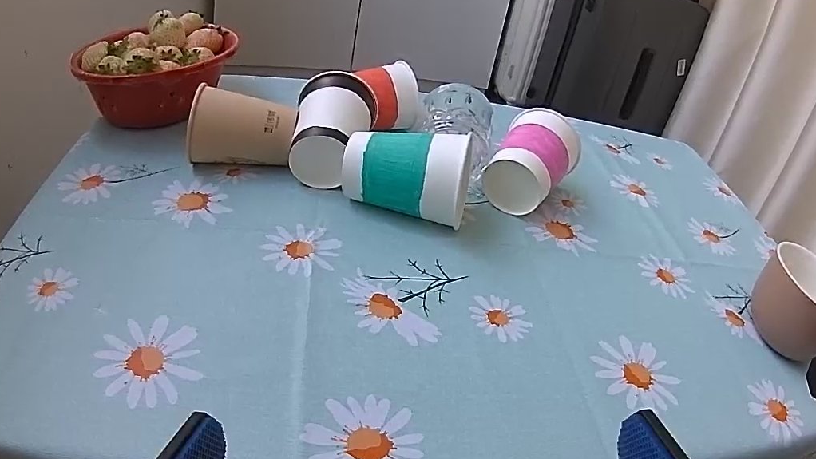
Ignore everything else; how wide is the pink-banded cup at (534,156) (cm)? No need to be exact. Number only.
6

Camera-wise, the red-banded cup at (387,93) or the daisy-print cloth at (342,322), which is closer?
daisy-print cloth

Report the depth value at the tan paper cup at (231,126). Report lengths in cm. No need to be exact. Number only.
36

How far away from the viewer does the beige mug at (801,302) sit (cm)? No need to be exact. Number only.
31

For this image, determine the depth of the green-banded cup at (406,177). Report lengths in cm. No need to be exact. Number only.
35

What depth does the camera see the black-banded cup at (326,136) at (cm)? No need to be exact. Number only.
36

